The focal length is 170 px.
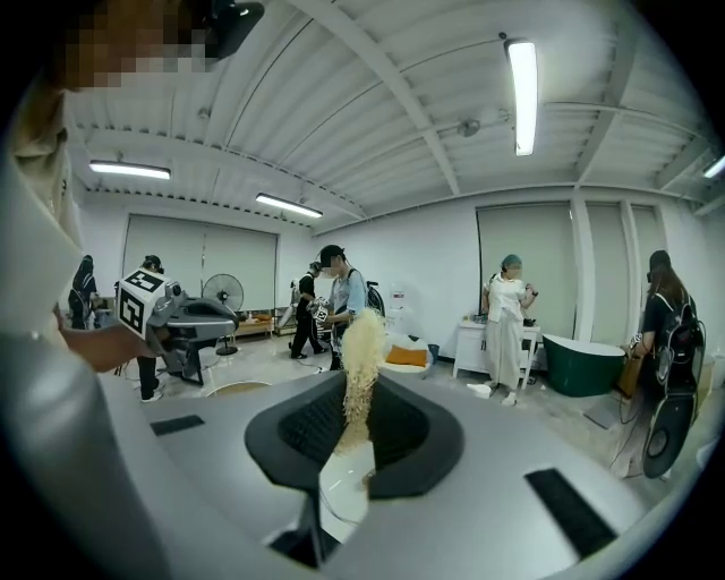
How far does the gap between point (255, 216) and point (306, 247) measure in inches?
64.43

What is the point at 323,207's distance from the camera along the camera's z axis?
357.6 cm

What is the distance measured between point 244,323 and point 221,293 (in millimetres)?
869

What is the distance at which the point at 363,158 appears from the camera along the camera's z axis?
194.6cm

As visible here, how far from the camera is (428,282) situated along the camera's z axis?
9.558ft

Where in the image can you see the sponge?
(360, 351)

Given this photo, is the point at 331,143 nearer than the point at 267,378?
Yes

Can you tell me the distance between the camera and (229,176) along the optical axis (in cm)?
200.9

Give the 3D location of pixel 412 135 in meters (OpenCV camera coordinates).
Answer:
(0.539, -1.591, 1.411)

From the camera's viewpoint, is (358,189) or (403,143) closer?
(403,143)

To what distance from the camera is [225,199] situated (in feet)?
8.903

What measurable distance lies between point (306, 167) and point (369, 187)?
1.119 meters

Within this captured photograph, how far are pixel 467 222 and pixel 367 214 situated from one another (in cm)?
201.8

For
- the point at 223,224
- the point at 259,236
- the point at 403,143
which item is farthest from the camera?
the point at 259,236

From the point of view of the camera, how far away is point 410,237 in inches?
123.23

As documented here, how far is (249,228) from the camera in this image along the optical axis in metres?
3.660

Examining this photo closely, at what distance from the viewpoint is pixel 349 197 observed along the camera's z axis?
3110 mm

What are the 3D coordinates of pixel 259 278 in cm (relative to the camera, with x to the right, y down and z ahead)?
(-260.9, -21.1, 400.7)
